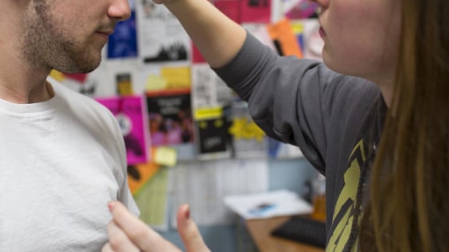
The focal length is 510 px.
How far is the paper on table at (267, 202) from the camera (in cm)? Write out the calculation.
Edge pixels: (229, 209), (304, 200)
Real size ≈ 32.2 cm
Size in pixels = √((304 - 229)² + (209 - 200)²) = 76 px
Depth = focal length · real size / size in pixels = 510 · 32.2 / 76 = 216.1 cm
